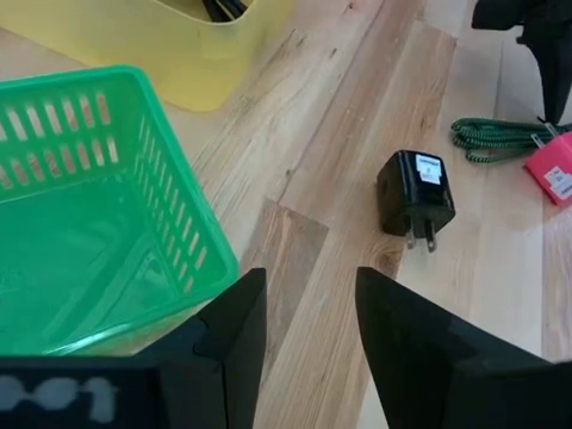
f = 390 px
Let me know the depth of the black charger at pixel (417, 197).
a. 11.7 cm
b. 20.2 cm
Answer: b
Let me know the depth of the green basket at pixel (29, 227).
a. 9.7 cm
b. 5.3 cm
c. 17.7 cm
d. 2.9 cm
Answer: c
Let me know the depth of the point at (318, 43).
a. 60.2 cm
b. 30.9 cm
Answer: b
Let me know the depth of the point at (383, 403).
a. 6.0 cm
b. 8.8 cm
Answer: b
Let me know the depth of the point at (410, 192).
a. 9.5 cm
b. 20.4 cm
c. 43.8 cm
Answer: b
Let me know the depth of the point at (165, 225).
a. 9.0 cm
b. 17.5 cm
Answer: b
